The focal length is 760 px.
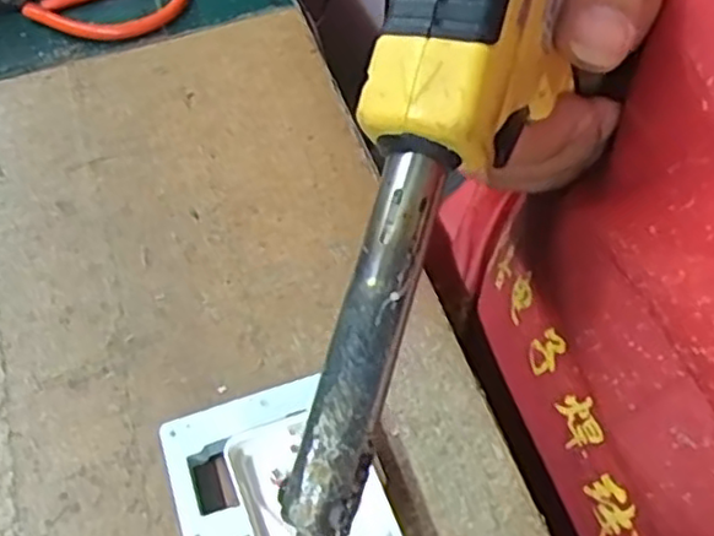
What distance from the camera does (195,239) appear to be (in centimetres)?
28.5

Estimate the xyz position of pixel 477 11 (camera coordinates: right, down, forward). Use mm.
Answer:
(26, -56, 164)

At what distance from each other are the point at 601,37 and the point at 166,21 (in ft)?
0.699

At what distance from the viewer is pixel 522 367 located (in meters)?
0.303

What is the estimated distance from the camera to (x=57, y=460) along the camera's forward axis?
24.2cm

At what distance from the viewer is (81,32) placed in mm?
336

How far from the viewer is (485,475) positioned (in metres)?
0.246

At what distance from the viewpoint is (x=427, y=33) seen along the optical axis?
0.166m

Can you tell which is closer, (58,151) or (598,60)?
(598,60)

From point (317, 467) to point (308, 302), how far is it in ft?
0.384

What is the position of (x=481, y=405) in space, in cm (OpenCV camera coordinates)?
(4.0, 4.4, 25.7)

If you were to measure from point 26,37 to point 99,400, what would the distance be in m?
0.191

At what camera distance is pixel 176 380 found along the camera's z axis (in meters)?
0.258

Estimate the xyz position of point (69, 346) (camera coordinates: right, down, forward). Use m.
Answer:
(-0.101, 0.028, 0.261)

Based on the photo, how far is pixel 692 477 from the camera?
0.748 feet

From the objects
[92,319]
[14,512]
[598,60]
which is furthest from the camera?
[92,319]

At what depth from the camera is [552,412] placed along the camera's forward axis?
0.931 feet

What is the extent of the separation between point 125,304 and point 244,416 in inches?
2.69

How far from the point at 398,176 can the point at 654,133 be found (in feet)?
0.371

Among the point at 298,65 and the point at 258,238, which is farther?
the point at 298,65

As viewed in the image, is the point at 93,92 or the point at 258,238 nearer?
the point at 258,238

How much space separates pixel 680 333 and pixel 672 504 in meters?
0.056

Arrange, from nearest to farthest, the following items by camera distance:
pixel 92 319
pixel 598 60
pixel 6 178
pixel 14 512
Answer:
pixel 598 60
pixel 14 512
pixel 92 319
pixel 6 178
